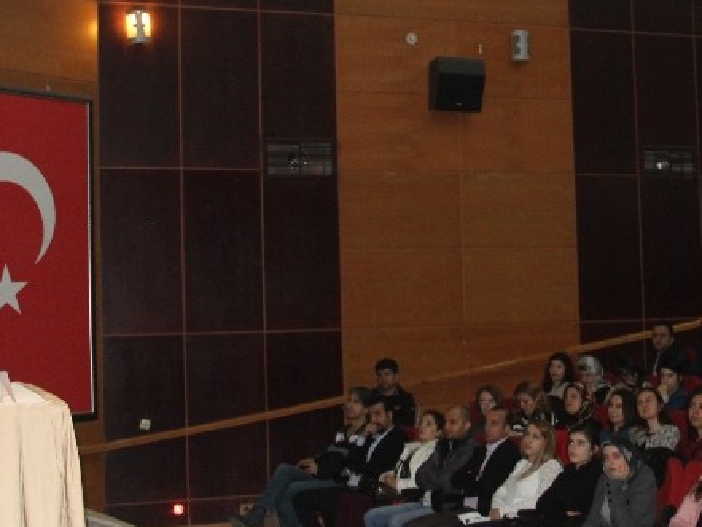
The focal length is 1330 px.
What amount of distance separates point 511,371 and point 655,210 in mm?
1960

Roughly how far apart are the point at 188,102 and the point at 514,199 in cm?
279

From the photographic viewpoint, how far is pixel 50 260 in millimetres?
9556

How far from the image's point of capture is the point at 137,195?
1006cm

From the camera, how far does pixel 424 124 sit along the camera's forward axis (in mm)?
10787

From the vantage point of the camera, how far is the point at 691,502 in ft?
19.0

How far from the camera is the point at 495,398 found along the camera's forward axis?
7.89 m

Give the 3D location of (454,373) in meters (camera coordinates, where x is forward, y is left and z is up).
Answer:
(10.55, -0.83, -0.87)

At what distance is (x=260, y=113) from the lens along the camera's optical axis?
410 inches

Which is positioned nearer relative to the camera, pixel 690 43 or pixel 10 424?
pixel 10 424

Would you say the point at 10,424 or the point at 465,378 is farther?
the point at 465,378

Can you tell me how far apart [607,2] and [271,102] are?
3137mm

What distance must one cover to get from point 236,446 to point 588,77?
14.1 ft

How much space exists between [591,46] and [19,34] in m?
4.75

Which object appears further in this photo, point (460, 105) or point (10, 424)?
point (460, 105)

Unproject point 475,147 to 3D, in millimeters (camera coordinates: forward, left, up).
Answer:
(10899, -1024, 957)

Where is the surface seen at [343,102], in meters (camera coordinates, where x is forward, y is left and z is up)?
(10.61, 0.06, 1.28)

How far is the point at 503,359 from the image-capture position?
10886 millimetres

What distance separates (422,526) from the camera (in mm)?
7122

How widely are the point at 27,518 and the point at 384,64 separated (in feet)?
24.8

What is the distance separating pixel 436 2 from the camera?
429 inches
